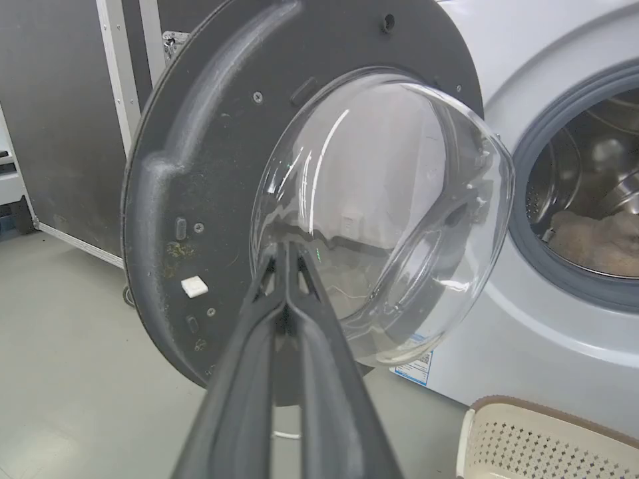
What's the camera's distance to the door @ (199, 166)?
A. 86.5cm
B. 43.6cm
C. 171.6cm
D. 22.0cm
D.

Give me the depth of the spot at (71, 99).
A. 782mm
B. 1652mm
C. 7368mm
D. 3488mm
A.

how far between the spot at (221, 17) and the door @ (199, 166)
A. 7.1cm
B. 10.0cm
B.

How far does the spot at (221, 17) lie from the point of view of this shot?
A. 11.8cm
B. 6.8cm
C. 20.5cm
C.

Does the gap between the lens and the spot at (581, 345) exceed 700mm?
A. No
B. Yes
A.

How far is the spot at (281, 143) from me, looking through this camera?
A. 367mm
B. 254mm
B.

